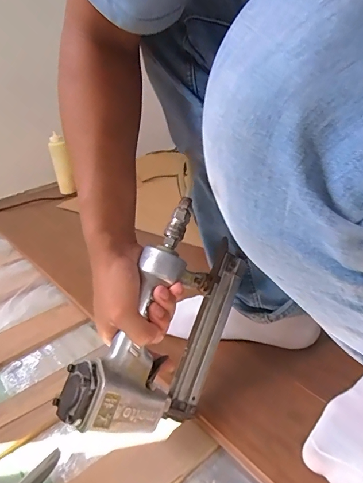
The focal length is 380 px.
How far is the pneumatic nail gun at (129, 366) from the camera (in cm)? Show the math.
Edge pixels: (191, 204), (56, 416)
Physical size ≈ 29.4 cm
Apparent size = √((191 − 56)² + (416 − 204)²) = 251 px
Distance = focal length × physical size / apparent size = 380 × 29.4 / 251 = 44.5 cm
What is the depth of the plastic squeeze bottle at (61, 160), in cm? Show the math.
Edge pixels: (53, 131), (69, 195)
Physical size ≈ 22.2 cm
Apparent size = √((69 − 53)² + (195 − 131)²) = 66 px
Distance = focal length × physical size / apparent size = 380 × 22.2 / 66 = 127.8 cm
